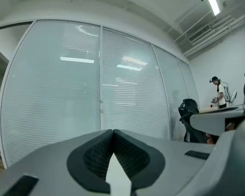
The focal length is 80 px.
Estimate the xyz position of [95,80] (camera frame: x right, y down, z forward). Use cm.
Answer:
(-27.8, -18.6, 79.4)

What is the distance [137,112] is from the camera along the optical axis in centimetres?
96.7

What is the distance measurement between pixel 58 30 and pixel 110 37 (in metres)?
0.749

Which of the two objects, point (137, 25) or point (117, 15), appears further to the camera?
point (137, 25)

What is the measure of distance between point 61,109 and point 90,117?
27.9 centimetres

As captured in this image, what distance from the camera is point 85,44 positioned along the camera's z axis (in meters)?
0.792

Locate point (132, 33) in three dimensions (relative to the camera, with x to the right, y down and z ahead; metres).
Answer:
(0.214, -1.190, 1.236)

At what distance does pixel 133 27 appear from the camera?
134.4cm

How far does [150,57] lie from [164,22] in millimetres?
1944

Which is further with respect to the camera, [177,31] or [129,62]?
[177,31]

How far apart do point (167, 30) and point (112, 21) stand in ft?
7.719

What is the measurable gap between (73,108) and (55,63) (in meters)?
0.509

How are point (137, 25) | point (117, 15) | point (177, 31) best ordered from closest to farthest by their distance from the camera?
point (117, 15) < point (137, 25) < point (177, 31)

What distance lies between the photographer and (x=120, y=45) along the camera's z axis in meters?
1.056

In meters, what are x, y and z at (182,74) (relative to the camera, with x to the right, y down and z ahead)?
(1.589, -0.583, 1.869)

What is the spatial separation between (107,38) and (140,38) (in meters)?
0.725

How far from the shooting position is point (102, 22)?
990 mm

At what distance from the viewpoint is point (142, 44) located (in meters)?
1.312

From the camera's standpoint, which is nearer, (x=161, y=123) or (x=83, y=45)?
(x=83, y=45)

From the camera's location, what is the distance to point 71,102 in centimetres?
65.2

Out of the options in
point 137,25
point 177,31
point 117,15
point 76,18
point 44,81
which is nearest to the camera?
point 44,81

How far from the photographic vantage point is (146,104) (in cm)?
106.1

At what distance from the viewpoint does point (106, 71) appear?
869 millimetres
